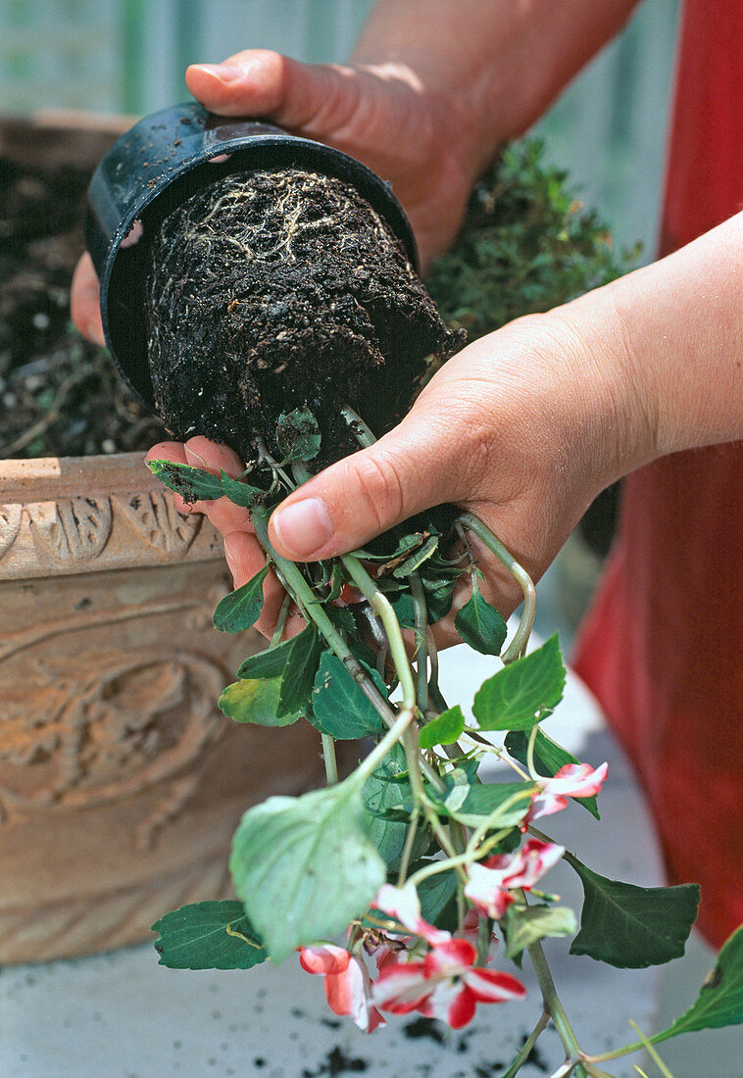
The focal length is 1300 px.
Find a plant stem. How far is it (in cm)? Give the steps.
Position in the image: (335, 637)
Opposite edges: (251, 516), (441, 790)
Size in pixels = √((441 − 251)² + (790 − 516)²) = 333 px
Real size ≈ 10.0 cm
Distance from the camera = focal length × real size / size in pixels = 1300 × 10.0 / 333 = 39.0 cm
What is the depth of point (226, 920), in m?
0.38
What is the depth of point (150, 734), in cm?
50.1
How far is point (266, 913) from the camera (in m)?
0.32
